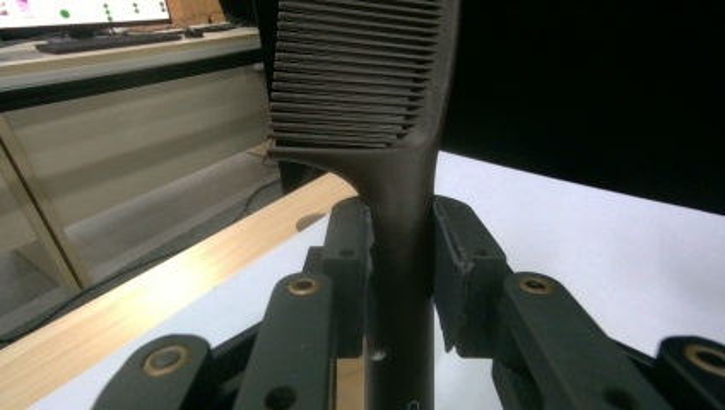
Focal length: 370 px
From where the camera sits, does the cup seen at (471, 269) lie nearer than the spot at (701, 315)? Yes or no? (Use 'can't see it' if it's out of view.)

can't see it

Give the depth of the teeth seen at (351, 77) relative to the camera. Use millimeters. Number only. (Use 'can't see it' if it's out of view.)

88

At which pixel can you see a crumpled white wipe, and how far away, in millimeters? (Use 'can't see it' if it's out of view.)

can't see it

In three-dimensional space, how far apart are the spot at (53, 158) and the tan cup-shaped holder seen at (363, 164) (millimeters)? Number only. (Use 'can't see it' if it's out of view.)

can't see it

